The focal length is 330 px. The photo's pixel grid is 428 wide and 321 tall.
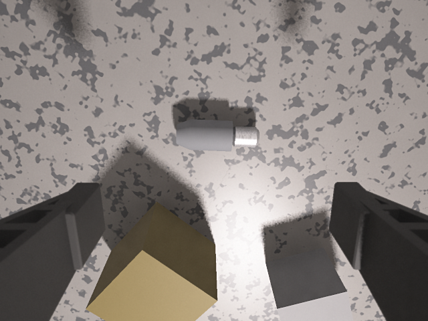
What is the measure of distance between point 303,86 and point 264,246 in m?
0.100

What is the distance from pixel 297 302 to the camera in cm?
17.5

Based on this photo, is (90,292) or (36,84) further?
(90,292)

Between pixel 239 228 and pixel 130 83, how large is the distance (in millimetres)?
105

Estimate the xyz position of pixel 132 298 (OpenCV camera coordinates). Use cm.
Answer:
(-4.0, 6.7, 16.0)

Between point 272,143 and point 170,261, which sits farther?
point 272,143

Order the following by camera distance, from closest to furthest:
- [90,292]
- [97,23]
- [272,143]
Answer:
[97,23] < [272,143] < [90,292]

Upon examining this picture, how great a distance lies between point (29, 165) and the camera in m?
0.183

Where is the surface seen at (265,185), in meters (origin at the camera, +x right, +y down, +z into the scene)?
(0.030, 0.014, 0.190)

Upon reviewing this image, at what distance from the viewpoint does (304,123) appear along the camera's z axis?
0.582ft

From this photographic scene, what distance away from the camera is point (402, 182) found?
19.1 centimetres

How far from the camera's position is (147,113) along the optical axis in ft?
0.570

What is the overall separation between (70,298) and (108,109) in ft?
0.437

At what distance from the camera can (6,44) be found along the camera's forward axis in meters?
0.160

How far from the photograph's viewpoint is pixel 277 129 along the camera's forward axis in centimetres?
17.8

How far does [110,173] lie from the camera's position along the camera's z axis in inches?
7.31

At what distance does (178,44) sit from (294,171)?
9.3 cm
